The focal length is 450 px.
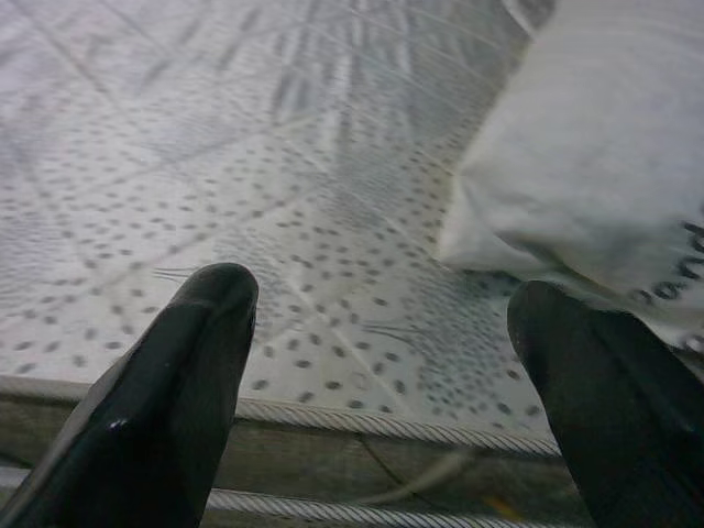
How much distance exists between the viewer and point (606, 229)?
0.274 metres

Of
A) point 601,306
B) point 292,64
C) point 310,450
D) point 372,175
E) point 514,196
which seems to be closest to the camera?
point 601,306

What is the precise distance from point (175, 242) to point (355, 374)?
169mm

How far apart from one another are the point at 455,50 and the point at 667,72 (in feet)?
1.219

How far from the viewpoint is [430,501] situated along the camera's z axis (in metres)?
0.268

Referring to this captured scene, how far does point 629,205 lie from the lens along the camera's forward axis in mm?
266

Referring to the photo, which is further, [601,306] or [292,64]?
[292,64]

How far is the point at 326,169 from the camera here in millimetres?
402

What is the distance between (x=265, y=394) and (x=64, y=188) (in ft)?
0.827

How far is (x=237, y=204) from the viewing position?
14.28 inches

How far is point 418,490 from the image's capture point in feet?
0.866

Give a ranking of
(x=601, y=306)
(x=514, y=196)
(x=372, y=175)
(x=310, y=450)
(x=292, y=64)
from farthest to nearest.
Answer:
(x=292, y=64)
(x=372, y=175)
(x=514, y=196)
(x=310, y=450)
(x=601, y=306)

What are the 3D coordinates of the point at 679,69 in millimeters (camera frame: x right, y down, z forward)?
(202, -122, 280)

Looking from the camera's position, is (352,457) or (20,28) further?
(20,28)

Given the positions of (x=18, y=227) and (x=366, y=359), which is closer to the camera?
(x=366, y=359)

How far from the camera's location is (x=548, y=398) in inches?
3.49

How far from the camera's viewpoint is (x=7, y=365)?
0.260 metres

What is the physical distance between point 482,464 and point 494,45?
582mm

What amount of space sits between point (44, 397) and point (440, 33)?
640 millimetres

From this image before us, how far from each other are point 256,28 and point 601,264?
0.531m

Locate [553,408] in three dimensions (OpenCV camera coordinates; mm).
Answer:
(38, 28, 86)

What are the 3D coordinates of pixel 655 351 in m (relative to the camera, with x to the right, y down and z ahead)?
(0.046, 0.014, 0.068)

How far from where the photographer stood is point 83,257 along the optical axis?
1.036 feet
